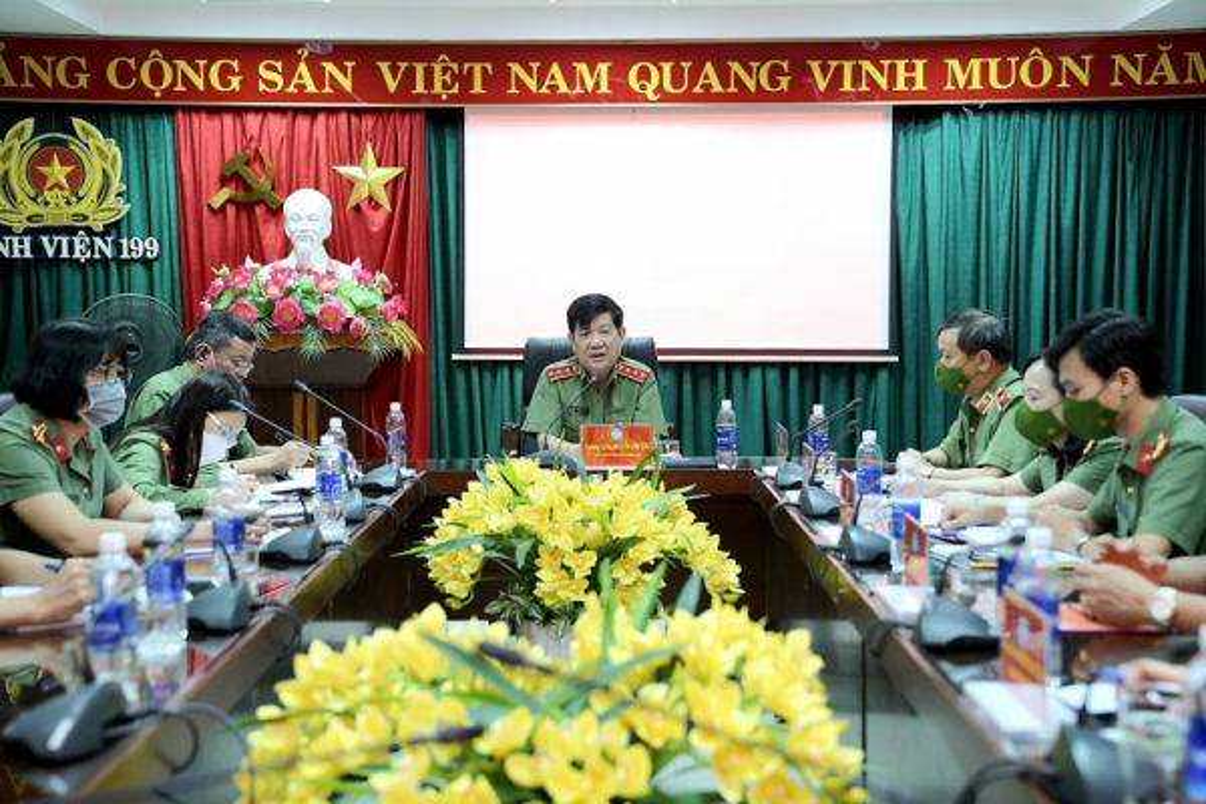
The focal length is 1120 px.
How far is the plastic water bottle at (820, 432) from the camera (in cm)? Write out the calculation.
Edges: (821, 403), (816, 454)
Real span ≈ 17.0 cm
Apparent span = √((821 - 816)² + (454 - 403)²) = 51 px
Distance from the camera = focal length × real span / apparent span = 1120 × 17.0 / 51 = 373.3 cm
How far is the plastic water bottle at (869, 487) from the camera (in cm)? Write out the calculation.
Edges: (869, 429), (868, 529)
Real span ≈ 22.3 cm
Apparent span = √((869 - 868)² + (529 - 429)²) = 100 px
Distance from the camera = focal length × real span / apparent span = 1120 × 22.3 / 100 = 249.8 cm
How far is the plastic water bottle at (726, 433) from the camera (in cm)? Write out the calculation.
Edges: (726, 398), (726, 468)
Real span ≈ 23.0 cm
Apparent span = 468 - 398 = 70 px
Distance from the camera = focal length × real span / apparent span = 1120 × 23.0 / 70 = 368.0 cm
